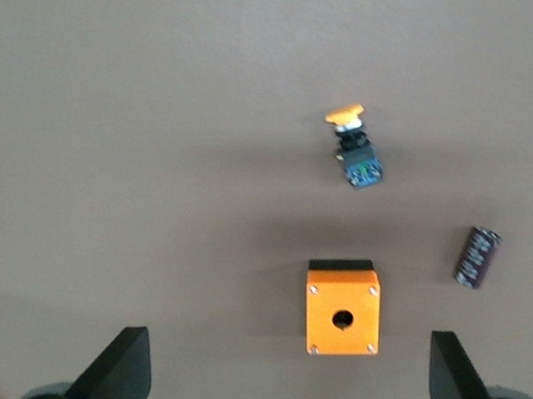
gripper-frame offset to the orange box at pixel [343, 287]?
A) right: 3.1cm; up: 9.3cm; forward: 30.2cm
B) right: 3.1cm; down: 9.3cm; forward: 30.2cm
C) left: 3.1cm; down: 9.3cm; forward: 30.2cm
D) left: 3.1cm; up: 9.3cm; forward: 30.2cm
B)
